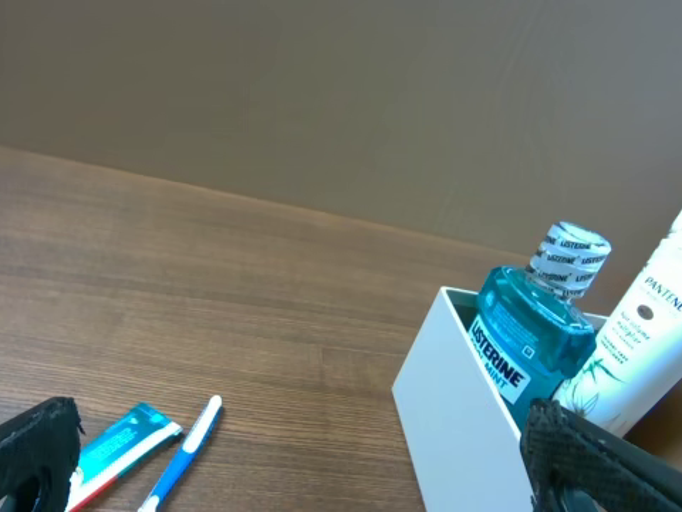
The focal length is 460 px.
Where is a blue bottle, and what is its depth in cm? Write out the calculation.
Position in the image: (532, 332)
Edges: (496, 268), (587, 358)
Size in pixels = sqrt((587 - 496)^2 + (358 - 268)^2) = 128 px
Physical size ≈ 6.9 cm
Depth = focal length * physical size / size in pixels = 460 * 6.9 / 128 = 24.8 cm
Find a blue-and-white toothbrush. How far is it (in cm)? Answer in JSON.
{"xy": [203, 427], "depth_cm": 27.9}
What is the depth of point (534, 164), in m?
0.599
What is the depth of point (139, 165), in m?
0.584
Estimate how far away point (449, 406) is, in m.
0.271
